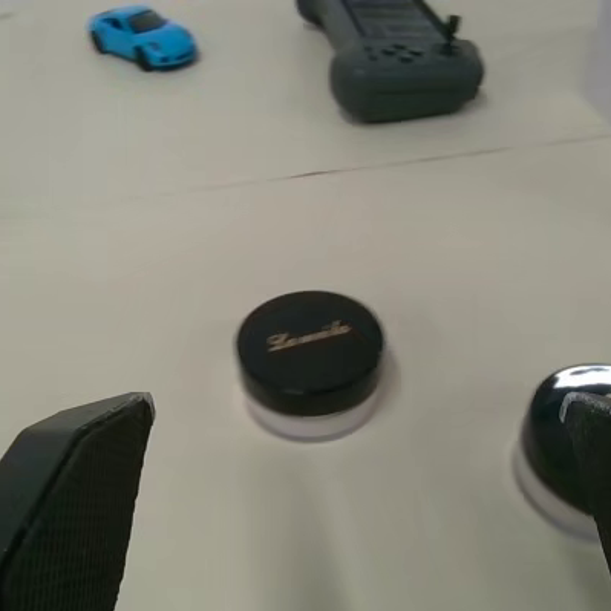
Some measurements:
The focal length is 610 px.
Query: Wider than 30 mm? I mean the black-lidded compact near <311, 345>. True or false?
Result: true
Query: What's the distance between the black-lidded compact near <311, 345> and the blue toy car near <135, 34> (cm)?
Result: Just about 35.1 cm.
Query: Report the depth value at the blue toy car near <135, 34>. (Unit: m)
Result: Its depth is about 0.440 m.
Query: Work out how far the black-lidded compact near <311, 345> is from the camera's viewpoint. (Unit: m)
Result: Somewhere near 0.212 m.
